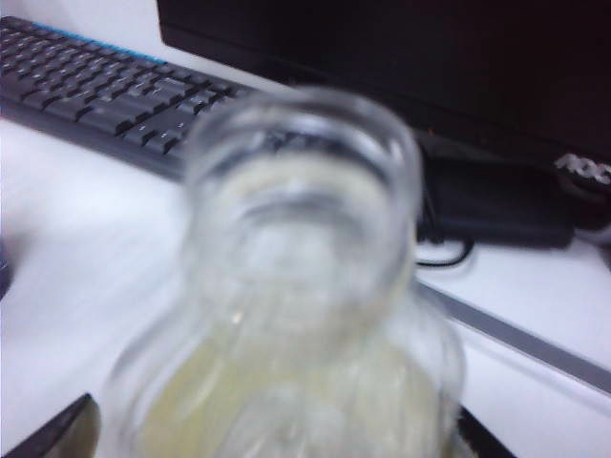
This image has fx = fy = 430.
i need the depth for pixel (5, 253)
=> 24.9 cm.
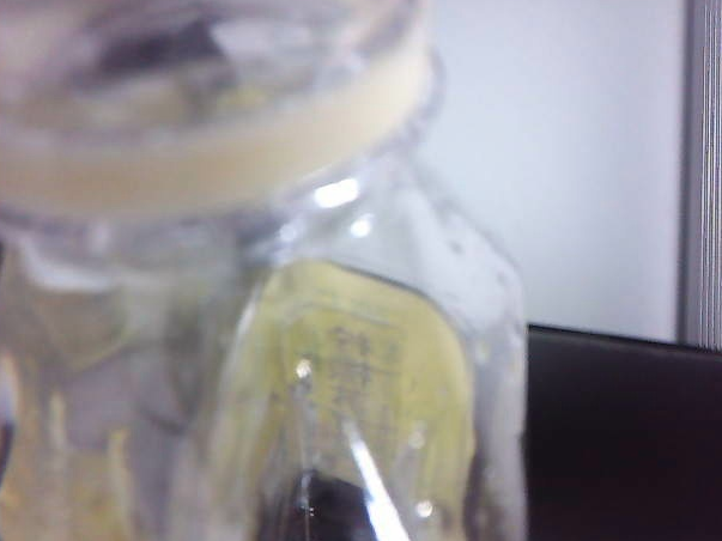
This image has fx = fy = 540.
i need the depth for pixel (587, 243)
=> 33.8 cm.
